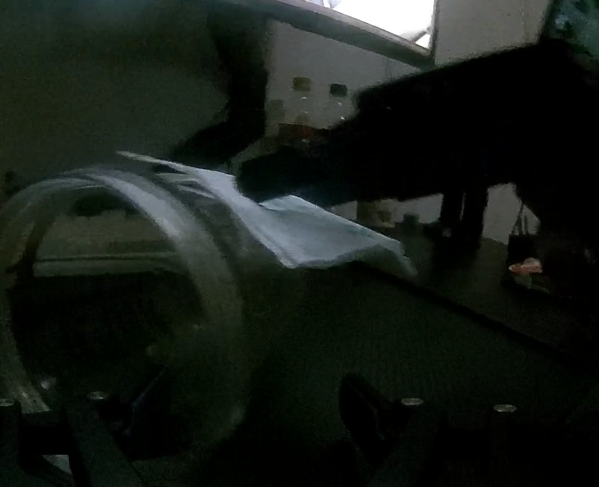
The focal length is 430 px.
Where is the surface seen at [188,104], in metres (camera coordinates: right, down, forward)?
(-0.188, -0.243, 0.698)

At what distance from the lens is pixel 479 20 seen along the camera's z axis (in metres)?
0.997

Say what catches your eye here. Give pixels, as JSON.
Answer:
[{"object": "white tissue", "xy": [306, 232]}, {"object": "clear round container", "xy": [123, 306]}]

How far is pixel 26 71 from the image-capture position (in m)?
0.552

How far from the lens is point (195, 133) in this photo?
0.714 meters

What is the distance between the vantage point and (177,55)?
0.670 meters

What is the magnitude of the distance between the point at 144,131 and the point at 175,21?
8.20 inches

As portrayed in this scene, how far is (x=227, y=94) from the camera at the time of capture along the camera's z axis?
72.7 cm

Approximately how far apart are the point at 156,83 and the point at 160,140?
0.101 metres

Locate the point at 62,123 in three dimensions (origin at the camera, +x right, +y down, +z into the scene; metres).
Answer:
(-0.378, -0.204, 0.600)

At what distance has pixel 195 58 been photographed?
686 millimetres

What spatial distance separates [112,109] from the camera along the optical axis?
2.089 feet

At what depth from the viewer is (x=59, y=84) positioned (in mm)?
585

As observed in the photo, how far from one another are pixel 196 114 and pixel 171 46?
5.21 inches

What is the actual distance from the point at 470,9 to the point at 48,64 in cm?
102.4
